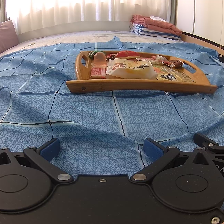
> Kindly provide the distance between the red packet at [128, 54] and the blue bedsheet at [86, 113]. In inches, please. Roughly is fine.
~8 inches
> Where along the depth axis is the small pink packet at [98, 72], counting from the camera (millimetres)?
I'd estimate 279 millimetres.
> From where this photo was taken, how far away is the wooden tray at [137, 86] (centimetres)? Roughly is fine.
It's 23 centimetres away.
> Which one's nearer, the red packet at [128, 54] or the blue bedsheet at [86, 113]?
Pretty sure it's the blue bedsheet.
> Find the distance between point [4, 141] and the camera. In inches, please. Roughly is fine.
Estimated at 5 inches.
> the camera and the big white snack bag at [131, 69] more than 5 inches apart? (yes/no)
Yes.
